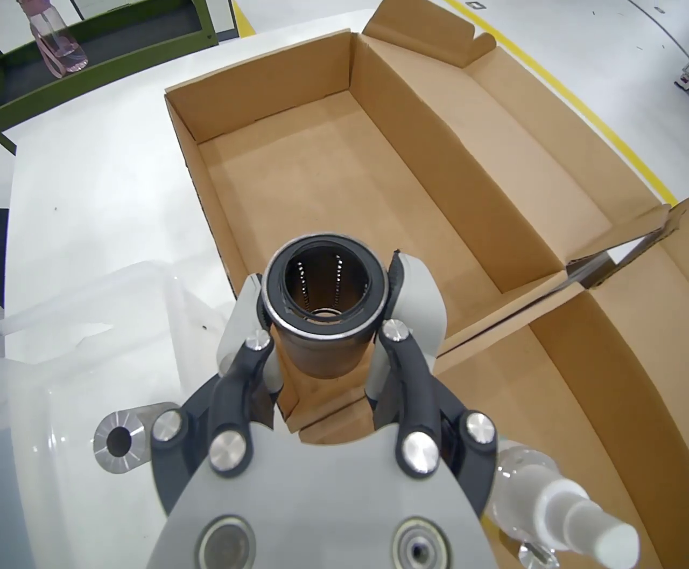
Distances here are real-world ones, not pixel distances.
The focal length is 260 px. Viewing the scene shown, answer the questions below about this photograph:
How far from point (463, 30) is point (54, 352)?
584mm

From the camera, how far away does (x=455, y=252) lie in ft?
0.786

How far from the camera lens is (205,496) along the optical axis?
50 millimetres

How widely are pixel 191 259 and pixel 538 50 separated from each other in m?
2.218

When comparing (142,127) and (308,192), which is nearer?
(308,192)

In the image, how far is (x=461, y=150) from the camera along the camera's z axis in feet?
0.675

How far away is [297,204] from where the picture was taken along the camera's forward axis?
0.867 feet

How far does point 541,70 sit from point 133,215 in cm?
204.1

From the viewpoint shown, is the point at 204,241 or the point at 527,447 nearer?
the point at 527,447

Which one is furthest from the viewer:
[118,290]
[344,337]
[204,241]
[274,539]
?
[204,241]

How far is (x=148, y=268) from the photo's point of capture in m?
0.144

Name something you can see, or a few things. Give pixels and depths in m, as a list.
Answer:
- spray bottle (565, 511): 0.078 m
- dark cylindrical bearing (324, 346): 0.098 m

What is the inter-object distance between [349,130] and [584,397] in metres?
0.339

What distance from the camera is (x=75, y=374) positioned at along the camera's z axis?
217mm

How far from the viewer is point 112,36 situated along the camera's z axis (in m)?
0.750

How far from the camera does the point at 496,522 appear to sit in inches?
4.02

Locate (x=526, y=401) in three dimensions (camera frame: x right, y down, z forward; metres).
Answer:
(0.155, 0.102, 0.195)

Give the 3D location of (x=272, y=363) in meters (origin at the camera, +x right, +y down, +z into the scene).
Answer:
(-0.021, 0.031, 0.088)
